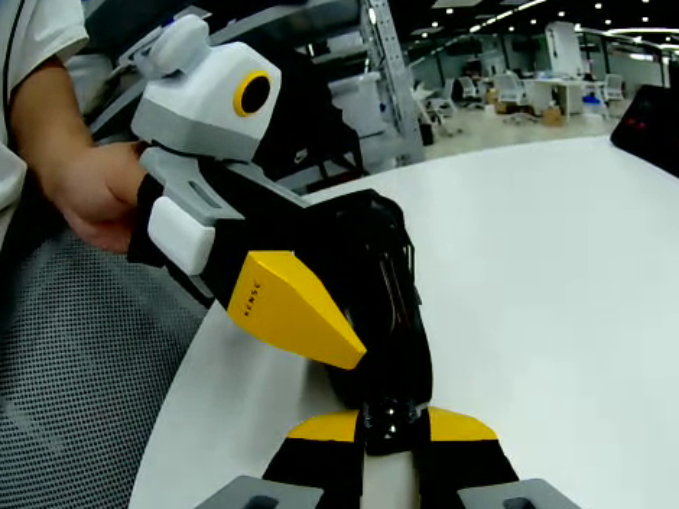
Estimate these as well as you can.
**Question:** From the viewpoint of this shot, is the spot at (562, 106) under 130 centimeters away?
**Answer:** no

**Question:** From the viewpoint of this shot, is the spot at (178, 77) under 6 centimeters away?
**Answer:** no

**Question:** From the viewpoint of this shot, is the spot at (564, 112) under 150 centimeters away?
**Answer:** no

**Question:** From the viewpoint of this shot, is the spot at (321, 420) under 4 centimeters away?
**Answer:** no

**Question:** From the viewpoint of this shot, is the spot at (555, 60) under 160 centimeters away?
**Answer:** no

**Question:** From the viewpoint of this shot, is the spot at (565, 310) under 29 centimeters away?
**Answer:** yes

